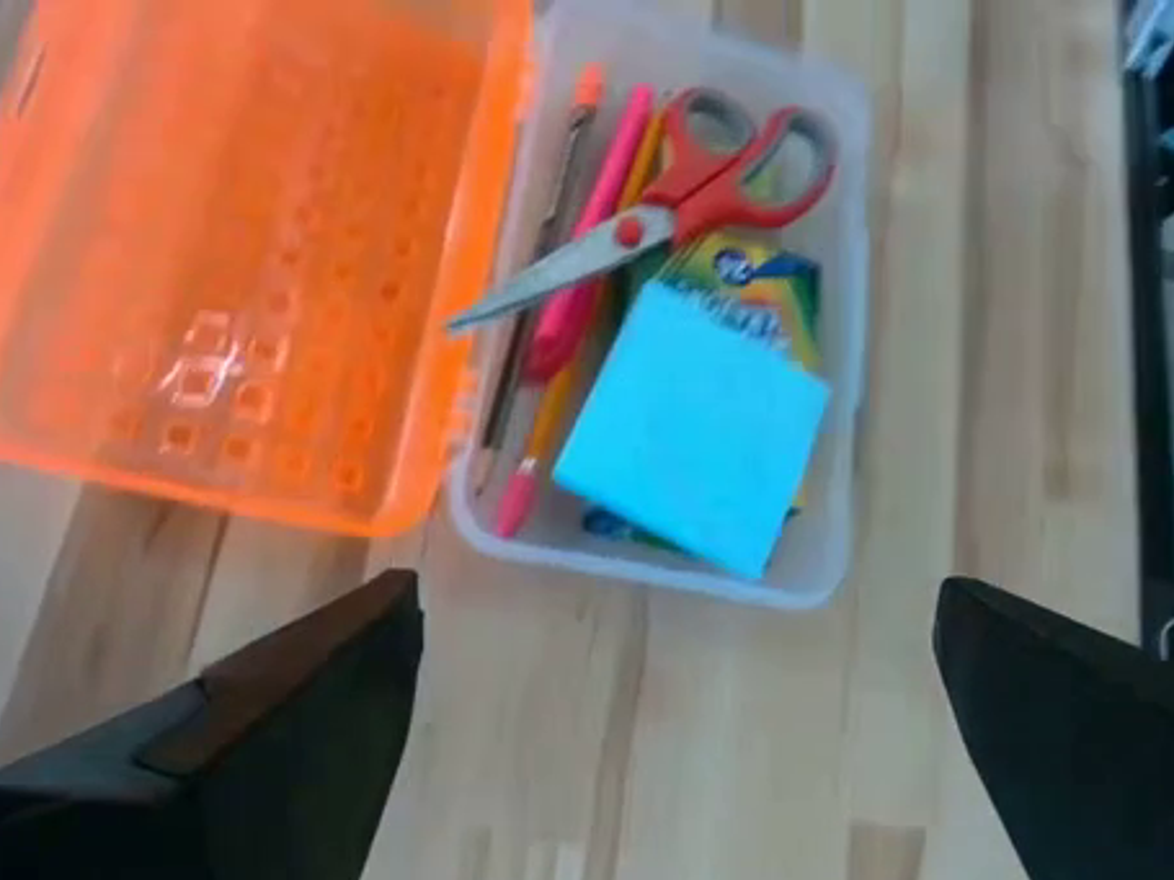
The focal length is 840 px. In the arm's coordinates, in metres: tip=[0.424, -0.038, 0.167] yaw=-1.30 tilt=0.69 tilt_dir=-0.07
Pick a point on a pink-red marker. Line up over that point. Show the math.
Pink-red marker: pixel (558, 339)
Where the gripper would land: (508, 684)
Offset right in the image ≈ 0.011 m
Offset up in the image ≈ 0.118 m
Image right, in the arm's axes = (cos(yaw), sin(yaw)) = (cos(-1.30), sin(-1.30)) = (0.267, -0.964)
Image up, in the arm's axes = (-sin(yaw), cos(yaw)) = (0.964, 0.267)
Move = offset right × image right + offset up × image up = 0.011 × (0.267, -0.964) + 0.118 × (0.964, 0.267) = (0.117, 0.021) m
Target = tip + move = (0.424, -0.038) + (0.117, 0.021) = (0.541, -0.017) m
Distance to move = √(0.117² + 0.021²) = 0.119 m
Lined up already (within 0.02 m)? 0.119 ≥ 0.02, so no
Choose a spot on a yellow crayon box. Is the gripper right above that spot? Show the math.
Yellow crayon box: pixel (767, 280)
Where the gripper would land: (508, 684)
Offset right in the image ≈ 0.086 m
Offset up in the image ≈ 0.146 m
Image right, in the arm's axes = (cos(yaw), sin(yaw)) = (cos(-1.30), sin(-1.30)) = (0.267, -0.964)
Image up, in the arm's axes = (-sin(yaw), cos(yaw)) = (0.964, 0.267)
Move = offset right × image right + offset up × image up = 0.086 × (0.267, -0.964) + 0.146 × (0.964, 0.267) = (0.164, -0.044) m
Target = tip + move = (0.424, -0.038) + (0.164, -0.044) = (0.588, -0.082) m
Distance to move = √(0.164² + (-0.044)²) = 0.170 m
Lined up (within 0.02 m)? 0.170 ≥ 0.02, so no
